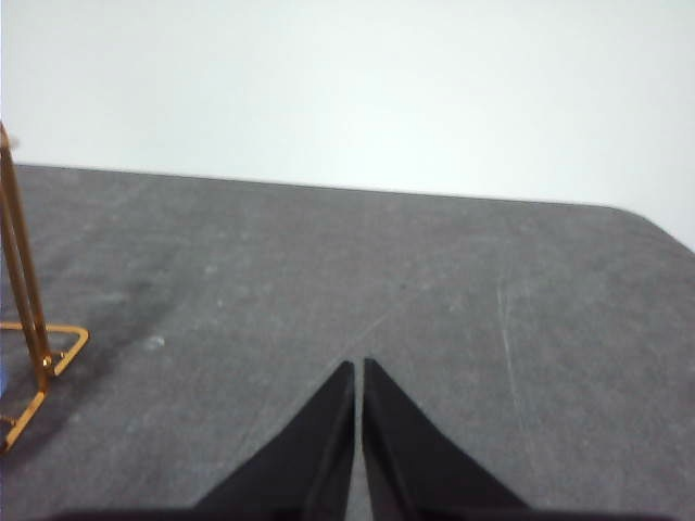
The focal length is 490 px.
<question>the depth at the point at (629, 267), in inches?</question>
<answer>22.1 in</answer>
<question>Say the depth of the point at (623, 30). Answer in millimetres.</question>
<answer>626 mm</answer>
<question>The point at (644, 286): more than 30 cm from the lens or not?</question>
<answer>yes</answer>
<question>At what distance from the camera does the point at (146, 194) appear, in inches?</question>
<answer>25.0 in</answer>
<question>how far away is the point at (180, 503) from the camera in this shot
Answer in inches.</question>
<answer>9.9 in</answer>
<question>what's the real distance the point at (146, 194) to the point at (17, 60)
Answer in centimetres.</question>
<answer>25.3 cm</answer>
